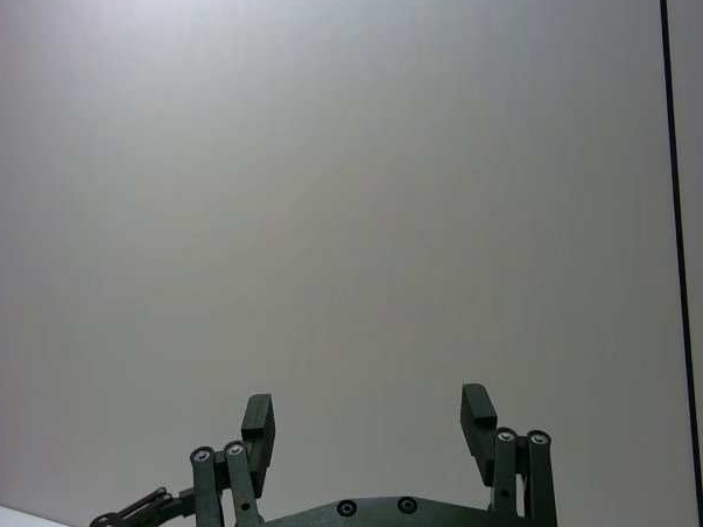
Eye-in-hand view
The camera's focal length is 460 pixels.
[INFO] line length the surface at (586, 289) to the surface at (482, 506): 21.9 centimetres
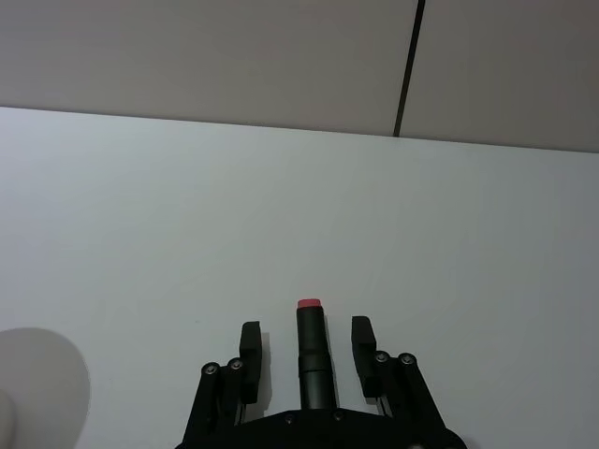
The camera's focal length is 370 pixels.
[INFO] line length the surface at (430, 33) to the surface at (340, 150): 9.8 centimetres
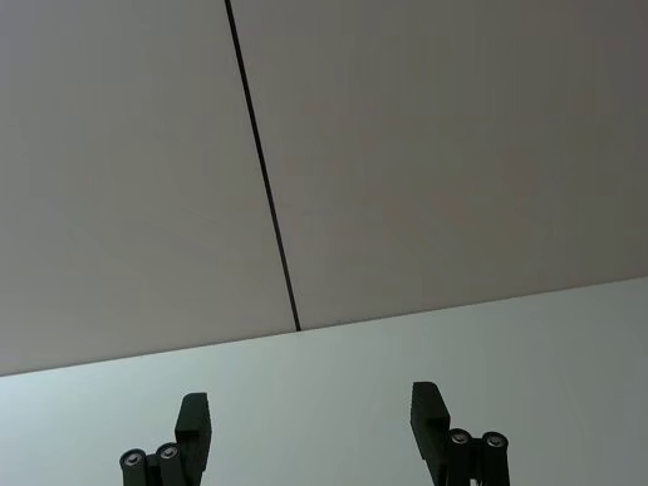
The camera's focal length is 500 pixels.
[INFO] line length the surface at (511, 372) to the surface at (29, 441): 42.3 centimetres
